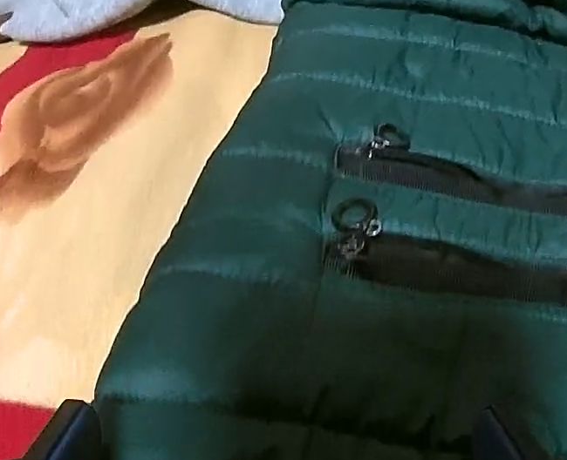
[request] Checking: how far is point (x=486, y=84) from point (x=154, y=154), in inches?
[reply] Approx. 5.7 inches.
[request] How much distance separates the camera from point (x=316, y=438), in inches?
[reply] Approx. 4.7 inches.
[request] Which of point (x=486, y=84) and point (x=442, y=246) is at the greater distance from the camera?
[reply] Point (x=486, y=84).
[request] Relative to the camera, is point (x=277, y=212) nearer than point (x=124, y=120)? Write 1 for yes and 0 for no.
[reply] 1
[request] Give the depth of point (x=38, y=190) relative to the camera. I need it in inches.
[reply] Approx. 8.3 inches.
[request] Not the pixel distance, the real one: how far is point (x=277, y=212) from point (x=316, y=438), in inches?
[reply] Approx. 2.9 inches.
